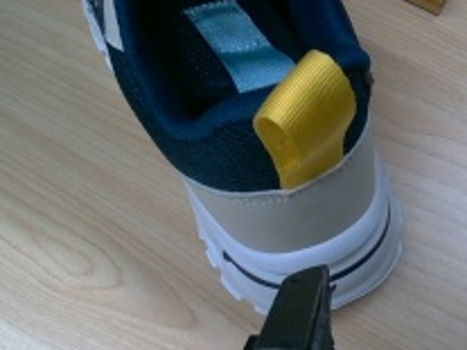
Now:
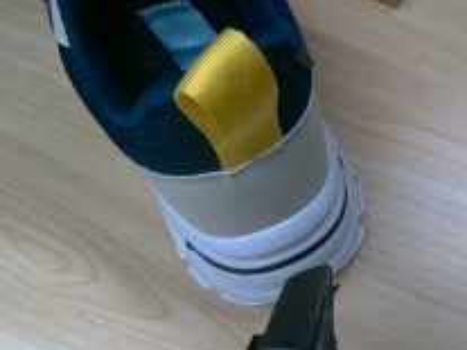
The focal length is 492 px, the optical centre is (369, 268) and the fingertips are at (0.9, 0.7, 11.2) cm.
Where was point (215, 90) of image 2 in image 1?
[300, 116]
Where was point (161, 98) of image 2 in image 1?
[232, 117]
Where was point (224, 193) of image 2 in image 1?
[278, 211]
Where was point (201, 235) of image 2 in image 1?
[243, 249]
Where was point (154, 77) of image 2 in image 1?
[202, 83]
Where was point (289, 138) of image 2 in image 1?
[349, 159]
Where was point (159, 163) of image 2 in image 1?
[214, 179]
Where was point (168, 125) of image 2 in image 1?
[233, 143]
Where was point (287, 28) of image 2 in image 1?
[349, 41]
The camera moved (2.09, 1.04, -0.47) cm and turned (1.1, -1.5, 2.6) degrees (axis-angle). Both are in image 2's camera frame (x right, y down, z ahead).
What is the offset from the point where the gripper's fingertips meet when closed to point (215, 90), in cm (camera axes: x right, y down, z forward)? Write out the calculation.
Same point in image 1: (300, 116)
Lens distortion: small
Without the rotation = (300, 116) rotated by (-1.1, 1.5, -2.6) degrees = (307, 130)
Parallax in x = 307 − 215 = 92 px
Pixels from centre = 307 − 369 = -62 px
Depth = (focal length × move right − pixels from centre × move ahead) / parallax = (492 × 2.09 − (-62) × (-0.47)) / 92 = (1028.28 − 29.14) / 92 = 999.14 / 92 = 10.9 cm
Right of the camera = (x − centre x) × depth / focal length = (215 − 369) × 10.9 / 492 = -3.4 cm
Down from the camera = (y − centre y) × depth / focal length = (90 − 268) × 10.9 / 492 = -3.9 cm
Offset = (right, down, depth) − fingertips = (-3.4, -3.9, 10.9) − (0.9, 0.7, 11.2) = (-4.3, -4.6, -0.3) cm
Would closing now pinch that exact spot? no
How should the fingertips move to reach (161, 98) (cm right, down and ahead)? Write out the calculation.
Same point in image 1: (232, 117)
Lens distortion: small
Without the rotation = (232, 117) rotated by (-1.1, 1.5, -2.6) degrees = (240, 134)
Parallax in x = 240 − 161 = 79 px
Pixels from centre = 240 − 369 = -129 px
Depth = (focal length × move right − pixels from centre × move ahead) / parallax = (492 × 2.09 − (-129) × (-0.47)) / 79 = (1028.28 − 60.63) / 79 = 967.65 / 79 = 12.2 cm
Right of the camera = (x − centre x) × depth / focal length = (161 − 369) × 12.2 / 492 = -5.2 cm
Down from the camera = (y − centre y) × depth / focal length = (98 − 268) × 12.2 / 492 = -4.2 cm
Offset = (right, down, depth) − fingertips = (-5.2, -4.2, 12.2) − (0.9, 0.7, 11.2) = (-6.1, -4.9, 1.0) cm
Would closing now pinch that exact spot? no
